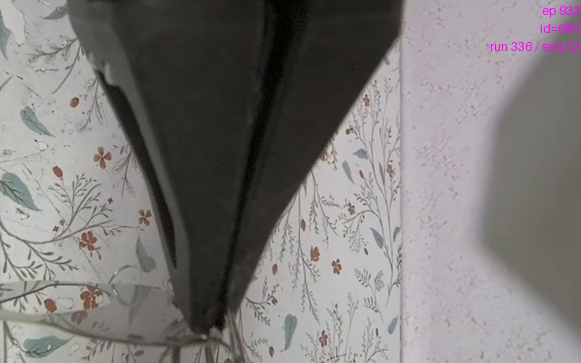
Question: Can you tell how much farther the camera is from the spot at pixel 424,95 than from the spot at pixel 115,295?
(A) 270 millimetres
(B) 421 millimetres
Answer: (B) 421 millimetres

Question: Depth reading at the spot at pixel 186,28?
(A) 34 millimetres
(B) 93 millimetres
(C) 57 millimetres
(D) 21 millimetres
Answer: (C) 57 millimetres

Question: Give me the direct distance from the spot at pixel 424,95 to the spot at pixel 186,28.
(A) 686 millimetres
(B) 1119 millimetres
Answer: (A) 686 millimetres

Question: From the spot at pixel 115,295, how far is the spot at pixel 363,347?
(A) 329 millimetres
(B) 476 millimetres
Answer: (A) 329 millimetres

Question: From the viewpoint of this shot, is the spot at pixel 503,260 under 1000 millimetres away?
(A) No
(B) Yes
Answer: (B) Yes

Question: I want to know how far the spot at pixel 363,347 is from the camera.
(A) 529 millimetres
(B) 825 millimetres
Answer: (A) 529 millimetres

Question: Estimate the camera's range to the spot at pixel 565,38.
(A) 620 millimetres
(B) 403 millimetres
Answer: (A) 620 millimetres

